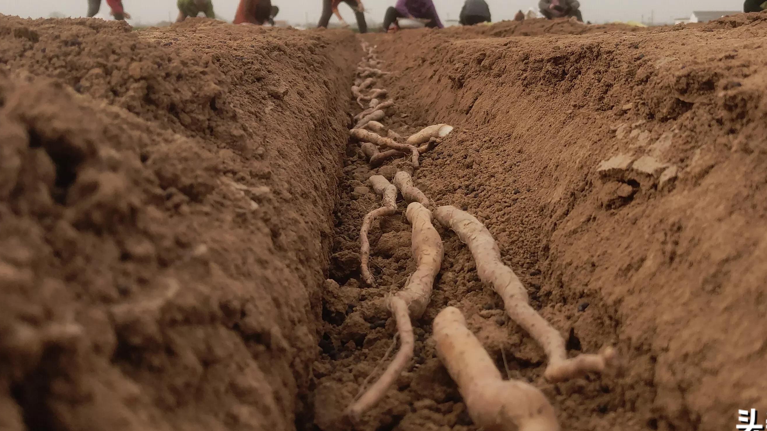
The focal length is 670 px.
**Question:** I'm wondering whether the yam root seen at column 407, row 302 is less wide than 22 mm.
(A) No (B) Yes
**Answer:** A

